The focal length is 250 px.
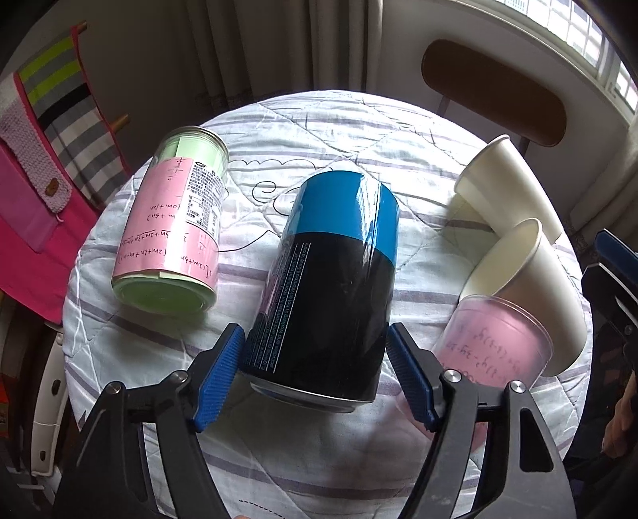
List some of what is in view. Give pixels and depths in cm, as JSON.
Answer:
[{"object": "striped quilted cloth", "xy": [327, 131], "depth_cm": 23.2}]

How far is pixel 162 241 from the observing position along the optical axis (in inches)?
4.16

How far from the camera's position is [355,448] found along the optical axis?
10.7 cm

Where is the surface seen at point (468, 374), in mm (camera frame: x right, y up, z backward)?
(63, -45, -78)

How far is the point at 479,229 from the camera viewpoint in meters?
0.169

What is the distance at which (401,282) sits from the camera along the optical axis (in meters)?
0.152

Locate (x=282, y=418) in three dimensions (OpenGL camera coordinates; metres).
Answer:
(-0.018, -0.087, -0.117)

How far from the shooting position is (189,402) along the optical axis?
6.2 centimetres

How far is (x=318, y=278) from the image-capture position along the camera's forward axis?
9.6cm

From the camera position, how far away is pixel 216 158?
0.161 meters

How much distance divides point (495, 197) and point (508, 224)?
2.2 cm

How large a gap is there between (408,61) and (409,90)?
10.2cm

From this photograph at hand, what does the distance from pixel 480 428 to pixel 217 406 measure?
10.7 cm

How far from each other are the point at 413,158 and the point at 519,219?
0.120 metres

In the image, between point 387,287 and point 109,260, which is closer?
point 387,287

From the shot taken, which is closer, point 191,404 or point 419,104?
point 191,404

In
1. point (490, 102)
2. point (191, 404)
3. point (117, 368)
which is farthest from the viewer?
point (490, 102)

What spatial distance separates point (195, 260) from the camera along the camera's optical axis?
0.116 metres
